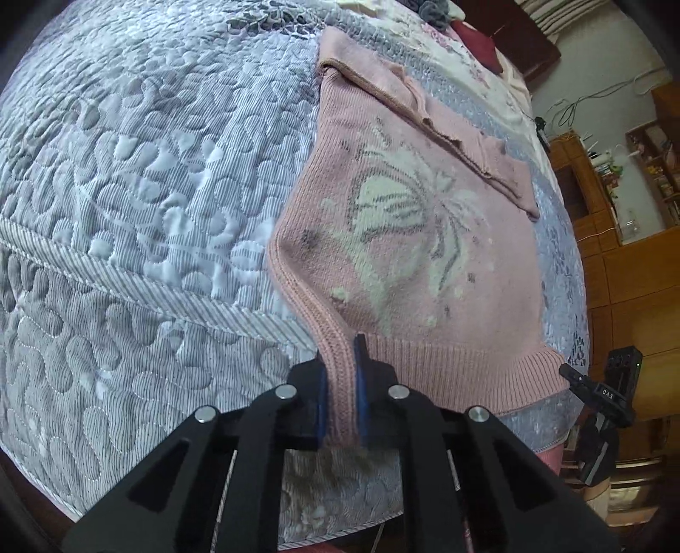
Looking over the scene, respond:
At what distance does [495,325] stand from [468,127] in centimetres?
36.0

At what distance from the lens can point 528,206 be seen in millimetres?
421

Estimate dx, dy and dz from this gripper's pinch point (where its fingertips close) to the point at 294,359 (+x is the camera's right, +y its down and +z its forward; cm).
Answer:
(-2.8, 1.4, 2.3)

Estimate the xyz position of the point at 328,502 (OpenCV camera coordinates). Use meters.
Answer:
(-0.009, 0.153, 0.131)

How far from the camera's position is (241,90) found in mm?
173

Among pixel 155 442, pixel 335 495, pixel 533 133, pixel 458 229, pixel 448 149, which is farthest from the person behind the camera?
pixel 533 133

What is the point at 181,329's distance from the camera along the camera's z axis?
0.13 m

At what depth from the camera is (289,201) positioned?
0.17 metres

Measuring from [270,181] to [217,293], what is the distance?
0.09 metres

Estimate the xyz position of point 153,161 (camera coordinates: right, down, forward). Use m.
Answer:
(-0.122, -0.077, 0.124)

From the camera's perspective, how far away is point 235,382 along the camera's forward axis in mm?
134

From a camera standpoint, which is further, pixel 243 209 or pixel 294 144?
pixel 294 144

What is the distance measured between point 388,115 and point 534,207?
384 millimetres

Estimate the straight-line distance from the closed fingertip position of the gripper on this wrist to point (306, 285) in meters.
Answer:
0.04

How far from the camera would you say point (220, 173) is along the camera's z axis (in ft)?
0.50

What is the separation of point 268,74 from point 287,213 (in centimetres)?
16.9

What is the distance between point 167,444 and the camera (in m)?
0.05

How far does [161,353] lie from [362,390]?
0.374 feet

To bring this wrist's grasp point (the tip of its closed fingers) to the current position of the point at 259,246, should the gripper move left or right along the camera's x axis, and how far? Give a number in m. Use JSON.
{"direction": "left", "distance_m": 0.053}

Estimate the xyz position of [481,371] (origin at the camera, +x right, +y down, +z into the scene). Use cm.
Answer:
(15.2, 9.9, 24.1)

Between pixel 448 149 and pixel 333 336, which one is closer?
pixel 333 336

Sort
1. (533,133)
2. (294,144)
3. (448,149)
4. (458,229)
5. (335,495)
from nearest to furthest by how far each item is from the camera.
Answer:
(335,495)
(294,144)
(458,229)
(448,149)
(533,133)

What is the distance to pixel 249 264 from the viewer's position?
0.16 m

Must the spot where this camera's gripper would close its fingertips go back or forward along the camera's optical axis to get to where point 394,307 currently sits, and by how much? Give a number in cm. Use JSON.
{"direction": "forward", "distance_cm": 6.3}

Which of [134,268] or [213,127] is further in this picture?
[213,127]

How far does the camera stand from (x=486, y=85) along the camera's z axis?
2.171ft

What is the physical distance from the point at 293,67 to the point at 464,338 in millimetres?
347
